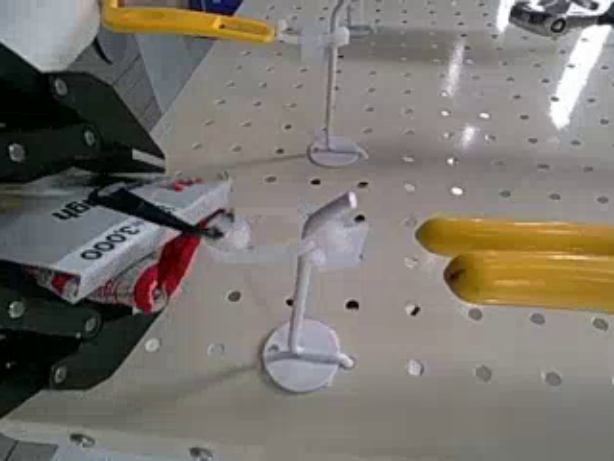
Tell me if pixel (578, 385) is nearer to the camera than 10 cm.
No

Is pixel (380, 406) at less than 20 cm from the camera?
Yes

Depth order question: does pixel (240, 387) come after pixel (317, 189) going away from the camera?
No

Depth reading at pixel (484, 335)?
18.3 cm

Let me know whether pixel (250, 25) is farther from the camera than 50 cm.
No

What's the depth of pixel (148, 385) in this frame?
17.8 cm

